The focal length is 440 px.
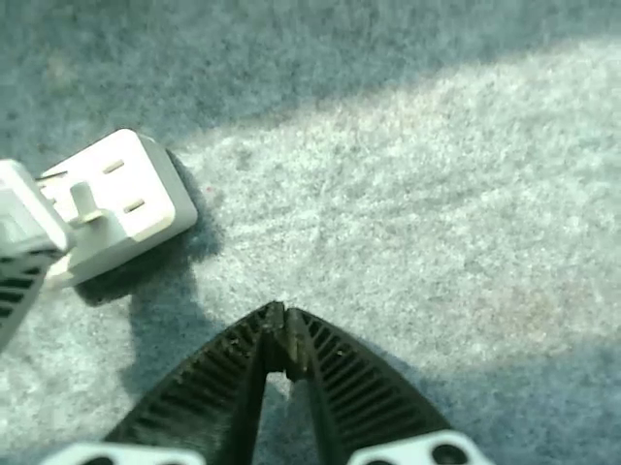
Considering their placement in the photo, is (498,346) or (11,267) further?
(498,346)

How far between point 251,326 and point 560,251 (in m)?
0.09

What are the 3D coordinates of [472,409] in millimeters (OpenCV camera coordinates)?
(44, 52, 130)

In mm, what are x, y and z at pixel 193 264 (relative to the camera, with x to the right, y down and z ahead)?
(-40, 10, 136)

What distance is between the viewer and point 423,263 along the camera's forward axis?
132mm

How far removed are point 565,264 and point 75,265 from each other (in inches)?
5.50

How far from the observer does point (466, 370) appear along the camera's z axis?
13.0 cm

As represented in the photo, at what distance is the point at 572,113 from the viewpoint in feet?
0.43

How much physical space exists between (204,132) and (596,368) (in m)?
0.14

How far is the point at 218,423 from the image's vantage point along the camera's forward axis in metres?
0.08

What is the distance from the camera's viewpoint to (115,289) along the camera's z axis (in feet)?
0.45

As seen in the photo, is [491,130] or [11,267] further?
[491,130]

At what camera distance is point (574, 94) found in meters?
0.13

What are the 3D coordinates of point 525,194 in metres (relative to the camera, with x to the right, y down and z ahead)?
(0.061, -0.012, 0.131)

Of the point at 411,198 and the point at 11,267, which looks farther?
the point at 411,198

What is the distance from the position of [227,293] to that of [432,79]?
0.296 feet

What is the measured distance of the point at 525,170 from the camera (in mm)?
131

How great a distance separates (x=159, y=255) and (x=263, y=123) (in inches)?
2.06

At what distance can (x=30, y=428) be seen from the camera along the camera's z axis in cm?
13.8

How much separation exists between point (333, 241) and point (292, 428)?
0.190ft

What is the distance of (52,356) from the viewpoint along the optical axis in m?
0.14
